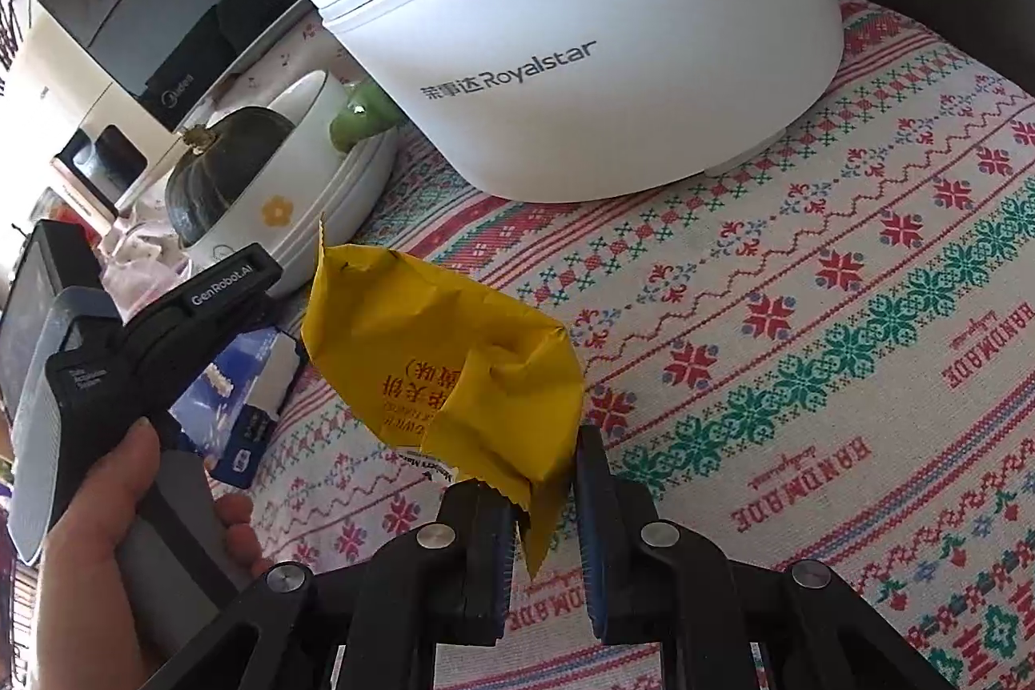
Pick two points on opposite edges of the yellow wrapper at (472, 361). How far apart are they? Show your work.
Physical size ~ 4.2 cm
Edge pixels: (397, 446), (524, 304)
Size in the image = sqrt((524 - 397)**2 + (446 - 304)**2) = 191 px
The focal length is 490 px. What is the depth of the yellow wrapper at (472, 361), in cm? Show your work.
Depth = focal length * physical size / size in the image = 490 * 4.2 / 191 = 10.8 cm
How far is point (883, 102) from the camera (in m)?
0.155
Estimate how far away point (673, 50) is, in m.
0.126
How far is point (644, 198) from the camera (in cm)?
18.9
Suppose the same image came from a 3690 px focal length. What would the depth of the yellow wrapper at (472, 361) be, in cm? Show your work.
Depth = focal length * physical size / size in the image = 3690 * 4.2 / 191 = 81.1 cm
